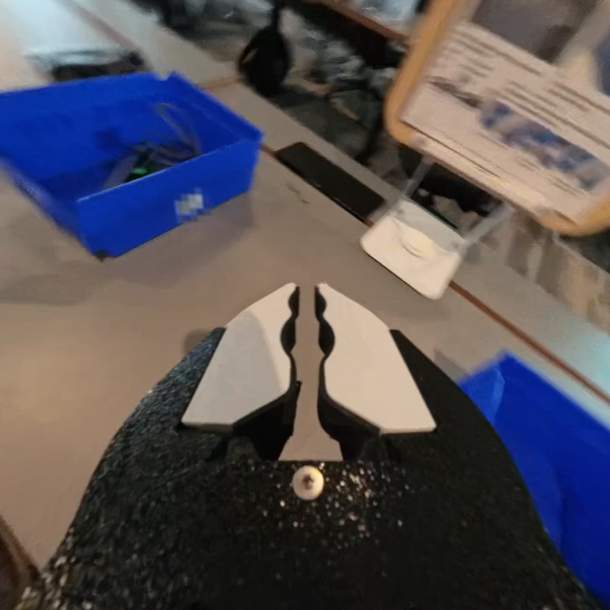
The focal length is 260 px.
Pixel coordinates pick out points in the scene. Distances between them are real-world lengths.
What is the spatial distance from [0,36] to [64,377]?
773 millimetres

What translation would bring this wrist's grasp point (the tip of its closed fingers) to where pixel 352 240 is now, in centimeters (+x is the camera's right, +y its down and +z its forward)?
(8.9, -11.0, 33.4)

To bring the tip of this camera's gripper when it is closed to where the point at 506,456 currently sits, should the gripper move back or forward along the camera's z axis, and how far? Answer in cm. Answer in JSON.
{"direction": "back", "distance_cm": 8.6}

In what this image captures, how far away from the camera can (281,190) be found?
50.2 cm

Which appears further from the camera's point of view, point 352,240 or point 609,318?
point 609,318

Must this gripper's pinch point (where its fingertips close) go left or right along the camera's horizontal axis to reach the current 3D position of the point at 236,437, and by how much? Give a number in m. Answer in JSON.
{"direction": "left", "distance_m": 0.017}

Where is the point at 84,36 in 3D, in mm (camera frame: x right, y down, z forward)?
(-518, -630, 601)

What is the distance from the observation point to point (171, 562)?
0.04m

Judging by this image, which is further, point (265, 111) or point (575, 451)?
point (265, 111)

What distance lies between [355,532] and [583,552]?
0.44 metres

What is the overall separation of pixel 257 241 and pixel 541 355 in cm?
52.7

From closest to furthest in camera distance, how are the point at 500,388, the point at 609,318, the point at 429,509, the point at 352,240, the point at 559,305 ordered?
the point at 429,509, the point at 500,388, the point at 352,240, the point at 559,305, the point at 609,318

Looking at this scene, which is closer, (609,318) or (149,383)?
(149,383)

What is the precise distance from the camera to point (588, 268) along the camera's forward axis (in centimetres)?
200.7

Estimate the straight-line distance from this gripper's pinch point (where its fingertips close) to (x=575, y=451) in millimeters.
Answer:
405

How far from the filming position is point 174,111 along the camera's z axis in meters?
0.46

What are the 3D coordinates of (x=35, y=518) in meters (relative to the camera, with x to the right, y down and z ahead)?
(-0.223, 0.176, 0.211)

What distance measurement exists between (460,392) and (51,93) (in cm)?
55.5

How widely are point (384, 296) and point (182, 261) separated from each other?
31.8 centimetres

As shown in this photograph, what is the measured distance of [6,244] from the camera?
1.044 feet

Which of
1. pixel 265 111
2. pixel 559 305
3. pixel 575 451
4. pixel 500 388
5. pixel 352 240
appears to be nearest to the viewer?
pixel 500 388

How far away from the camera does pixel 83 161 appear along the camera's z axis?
40.6 centimetres

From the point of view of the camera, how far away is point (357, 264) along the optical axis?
1.473ft

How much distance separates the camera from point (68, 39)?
0.58 m

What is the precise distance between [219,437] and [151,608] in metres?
0.03

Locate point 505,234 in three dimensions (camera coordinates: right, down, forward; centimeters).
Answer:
(155.0, -54.3, 197.4)

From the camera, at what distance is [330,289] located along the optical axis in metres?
0.12
